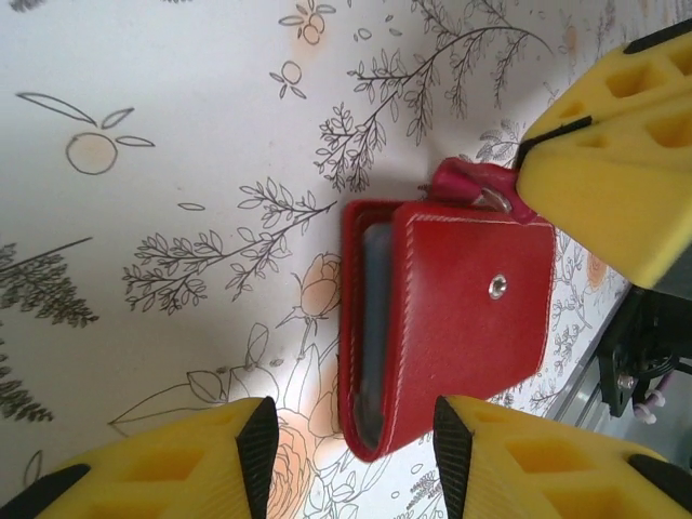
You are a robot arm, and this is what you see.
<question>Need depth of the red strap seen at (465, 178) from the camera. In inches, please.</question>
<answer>Approx. 5.3 in.</answer>
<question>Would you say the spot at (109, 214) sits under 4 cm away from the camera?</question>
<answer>No.</answer>
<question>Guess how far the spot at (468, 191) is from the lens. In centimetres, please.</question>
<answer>Approx. 13.6 cm.</answer>
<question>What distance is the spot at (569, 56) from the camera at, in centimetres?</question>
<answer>Approx. 22.0 cm.</answer>
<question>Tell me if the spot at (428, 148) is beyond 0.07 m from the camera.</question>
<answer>Yes.</answer>
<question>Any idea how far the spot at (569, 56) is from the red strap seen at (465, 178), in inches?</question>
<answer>Approx. 5.6 in.</answer>
